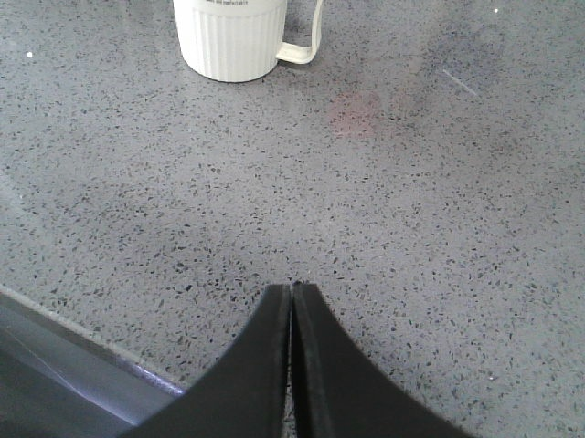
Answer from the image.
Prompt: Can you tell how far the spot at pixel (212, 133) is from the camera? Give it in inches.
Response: 11.7 inches

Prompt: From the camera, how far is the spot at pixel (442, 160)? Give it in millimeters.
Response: 306 millimeters

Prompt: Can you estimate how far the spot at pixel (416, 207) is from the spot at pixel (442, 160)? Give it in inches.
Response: 1.9 inches

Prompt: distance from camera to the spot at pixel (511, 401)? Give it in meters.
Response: 0.216 meters

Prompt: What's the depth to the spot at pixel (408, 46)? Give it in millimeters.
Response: 375 millimeters

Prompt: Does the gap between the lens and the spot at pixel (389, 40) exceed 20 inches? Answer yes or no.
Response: no

